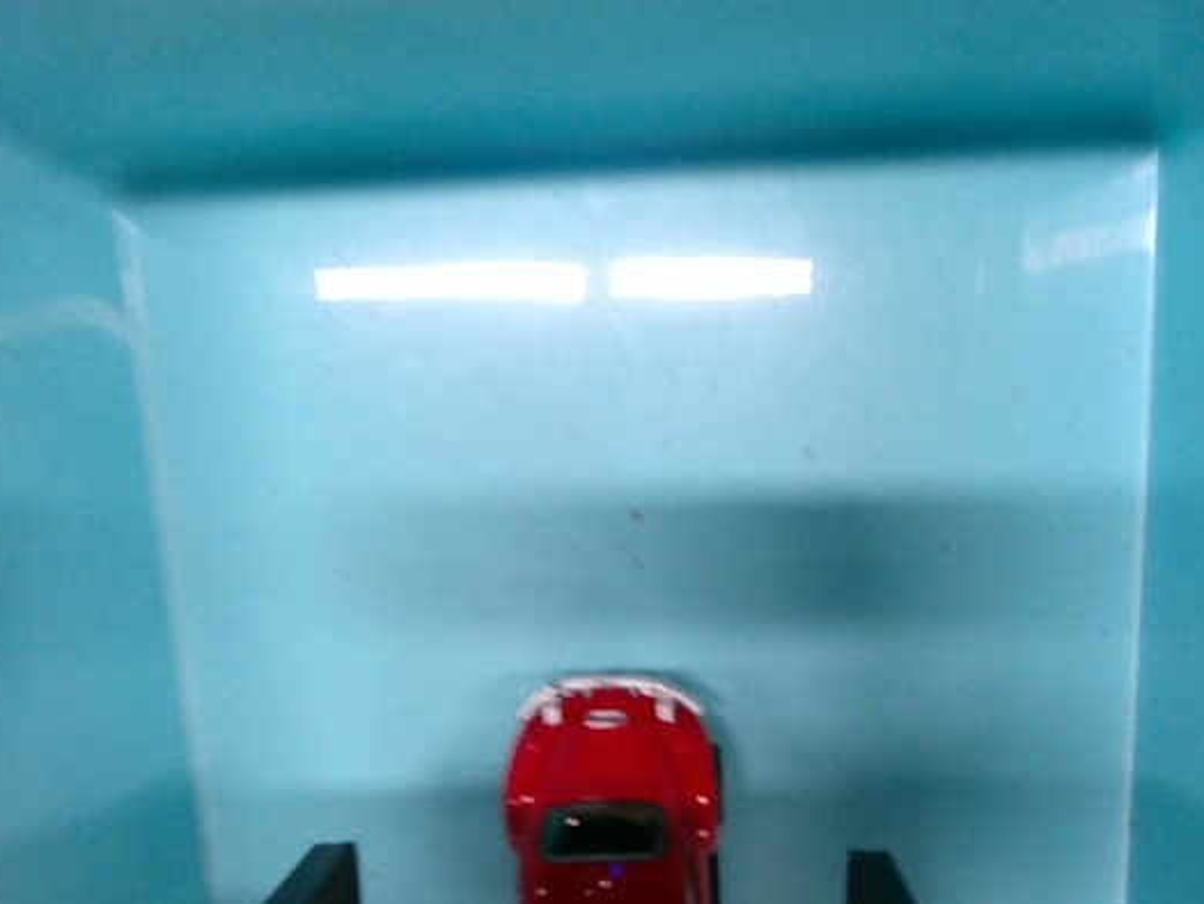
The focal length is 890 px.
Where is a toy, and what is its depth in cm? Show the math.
Location: (613, 801)
Edges: (520, 890), (715, 886)
Apparent size = sqrt((715 - 520)^2 + (890 - 886)^2) = 195 px
Actual size ≈ 3.8 cm
Distance from the camera = focal length * actual size / apparent size = 890 * 3.8 / 195 = 17.3 cm
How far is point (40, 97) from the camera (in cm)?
14.5
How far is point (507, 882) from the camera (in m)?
0.210
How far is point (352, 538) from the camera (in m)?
0.197
